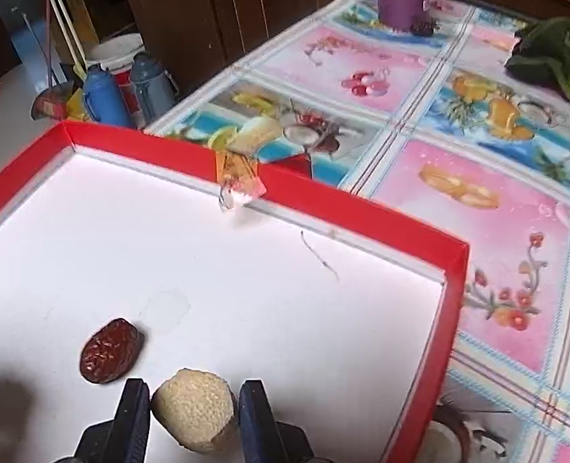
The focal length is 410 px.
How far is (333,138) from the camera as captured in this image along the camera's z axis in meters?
0.268

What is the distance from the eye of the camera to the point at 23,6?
2.901 meters

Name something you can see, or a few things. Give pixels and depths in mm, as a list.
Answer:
- patterned tablecloth (498, 208): 219 mm
- red-rimmed white tray (333, 228): 197 mm
- red date (111, 349): 141 mm
- similar tan fruit (196, 411): 104 mm

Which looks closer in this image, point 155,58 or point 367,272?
point 367,272

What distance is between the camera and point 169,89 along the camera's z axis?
4.831 ft

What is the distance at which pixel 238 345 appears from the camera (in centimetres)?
16.1

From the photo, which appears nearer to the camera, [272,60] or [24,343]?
[24,343]

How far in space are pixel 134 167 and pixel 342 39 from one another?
260mm

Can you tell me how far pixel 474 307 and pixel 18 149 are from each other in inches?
83.62

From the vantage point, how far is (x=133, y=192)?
223 millimetres

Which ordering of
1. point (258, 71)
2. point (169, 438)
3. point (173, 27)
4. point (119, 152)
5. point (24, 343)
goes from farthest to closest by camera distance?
point (173, 27), point (258, 71), point (119, 152), point (24, 343), point (169, 438)

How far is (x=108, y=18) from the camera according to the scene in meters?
1.674

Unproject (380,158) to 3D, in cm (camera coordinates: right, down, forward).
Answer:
(6.1, -4.6, 25.1)

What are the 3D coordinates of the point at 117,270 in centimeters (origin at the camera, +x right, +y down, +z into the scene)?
(-8.0, 1.8, 18.6)

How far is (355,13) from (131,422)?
471 millimetres

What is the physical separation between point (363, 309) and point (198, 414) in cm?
9.2

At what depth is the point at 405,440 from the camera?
12.3cm

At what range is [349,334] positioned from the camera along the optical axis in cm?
16.5
